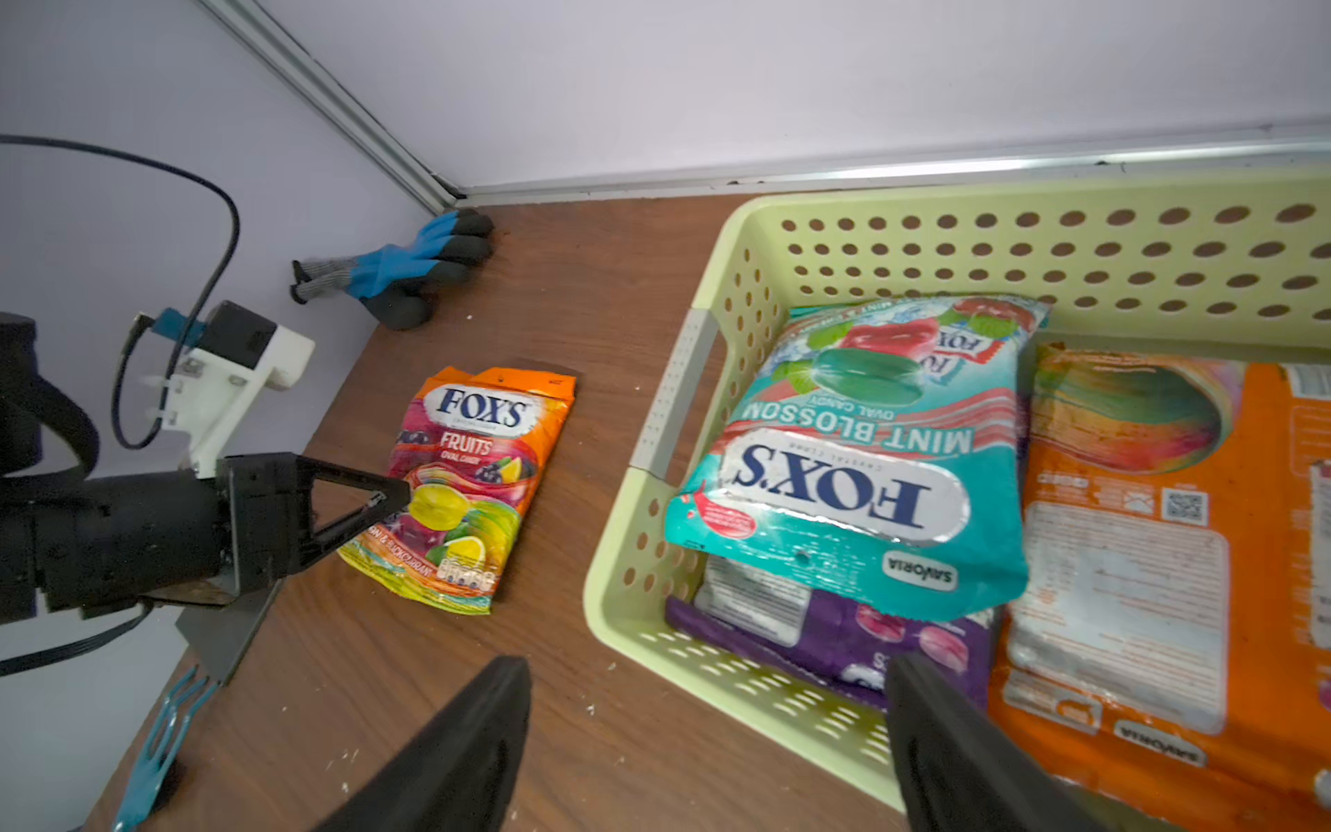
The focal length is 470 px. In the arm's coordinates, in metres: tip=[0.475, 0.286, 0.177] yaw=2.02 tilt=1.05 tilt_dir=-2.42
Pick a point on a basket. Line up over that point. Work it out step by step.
Basket: pixel (749, 288)
Going straight down, the gripper lands at: (793, 697)
Gap right in the image ~ -0.002 m
Gap up in the image ~ 0.185 m
Image right, in the arm's axes = (cos(yaw), sin(yaw)) = (cos(2.02), sin(2.02)) = (-0.434, 0.901)
Image up, in the arm's axes = (-sin(yaw), cos(yaw)) = (-0.901, -0.434)
Move = gap right * image right + gap up * image up = -0.002 * (-0.434, 0.901) + 0.185 * (-0.901, -0.434) = (-0.166, -0.082) m
Goal = tip + move = (0.475, 0.286) + (-0.166, -0.082) = (0.309, 0.204) m
Length of the move = sqrt((-0.166)**2 + (-0.082)**2) = 0.185 m
Lined up before moving (within 0.02 m)? 0.185 >= 0.02, so no
